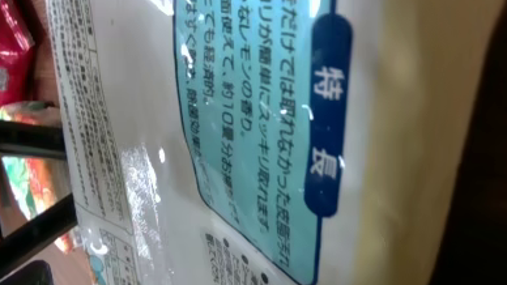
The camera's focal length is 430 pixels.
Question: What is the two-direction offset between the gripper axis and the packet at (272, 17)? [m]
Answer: 0.010 meters to the right, 0.060 meters up

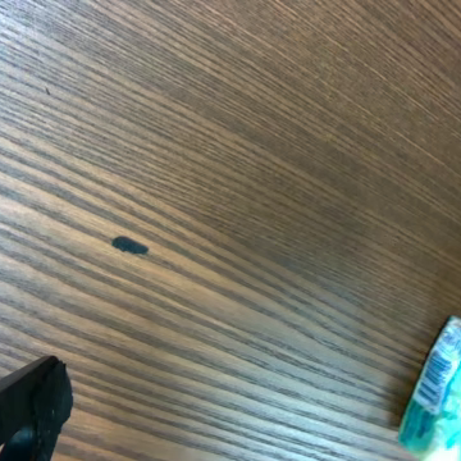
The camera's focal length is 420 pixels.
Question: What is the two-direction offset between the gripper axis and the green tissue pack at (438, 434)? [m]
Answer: 0.077 meters to the right, 0.099 meters down

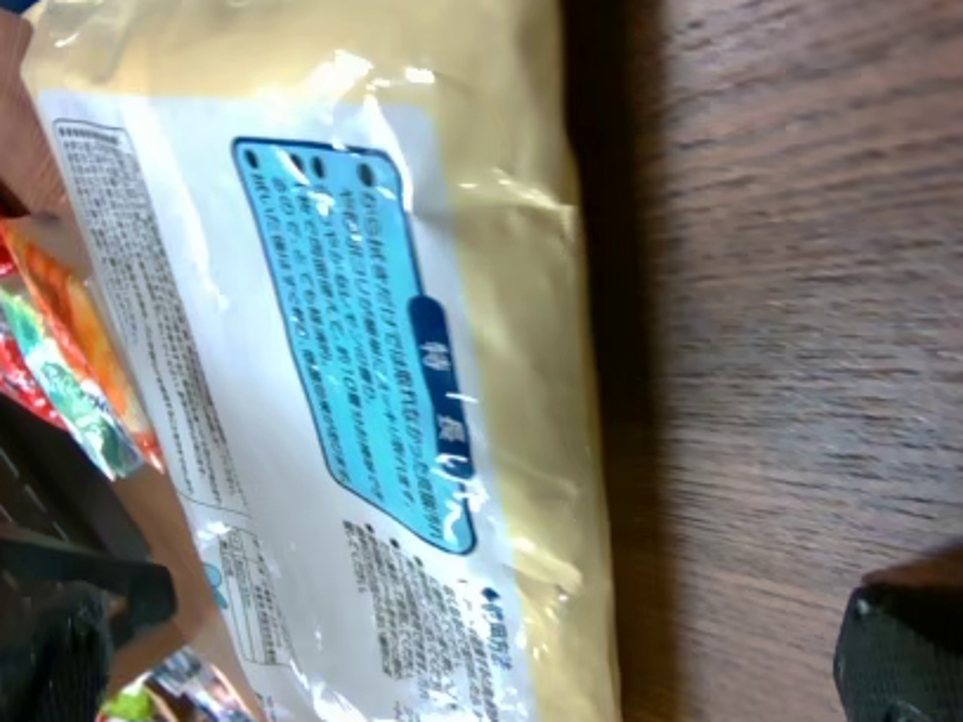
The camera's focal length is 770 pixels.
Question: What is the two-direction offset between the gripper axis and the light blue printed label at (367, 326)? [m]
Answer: 0.014 meters to the left, 0.031 meters up

